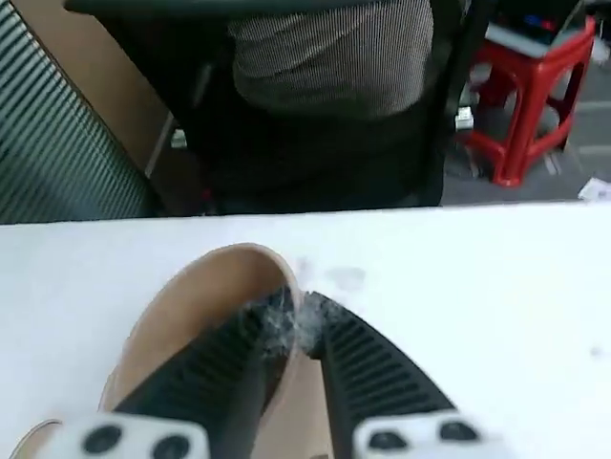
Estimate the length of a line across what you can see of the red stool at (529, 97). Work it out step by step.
Actual size ≈ 31.5 cm
Edge pixels: (481, 85), (573, 108)
Size in the image = sqrt((573 - 481)^2 + (108 - 85)^2) = 95 px
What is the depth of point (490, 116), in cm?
151.2
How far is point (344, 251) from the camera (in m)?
0.432
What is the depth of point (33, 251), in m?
0.484
